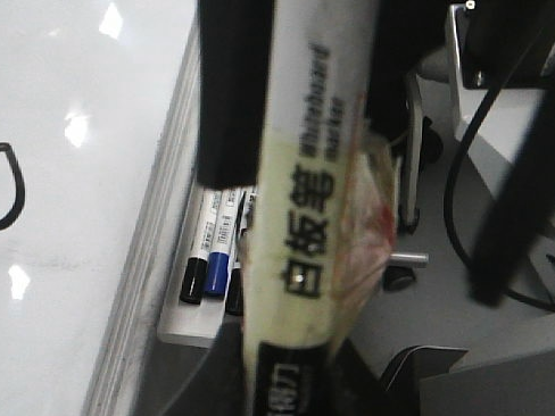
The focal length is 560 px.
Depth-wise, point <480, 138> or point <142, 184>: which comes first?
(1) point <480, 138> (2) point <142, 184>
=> (2) point <142, 184>
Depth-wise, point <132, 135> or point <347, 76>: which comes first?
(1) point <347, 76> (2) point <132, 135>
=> (1) point <347, 76>
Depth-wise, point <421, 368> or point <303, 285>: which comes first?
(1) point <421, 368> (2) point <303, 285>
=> (2) point <303, 285>
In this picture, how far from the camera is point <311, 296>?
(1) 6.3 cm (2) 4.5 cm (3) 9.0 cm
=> (3) 9.0 cm
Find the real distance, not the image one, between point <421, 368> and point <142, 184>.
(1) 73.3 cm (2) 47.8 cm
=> (1) 73.3 cm
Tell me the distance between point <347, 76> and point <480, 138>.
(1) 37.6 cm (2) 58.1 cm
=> (1) 37.6 cm
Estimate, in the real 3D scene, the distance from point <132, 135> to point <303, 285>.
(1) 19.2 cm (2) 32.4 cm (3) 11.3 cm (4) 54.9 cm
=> (1) 19.2 cm
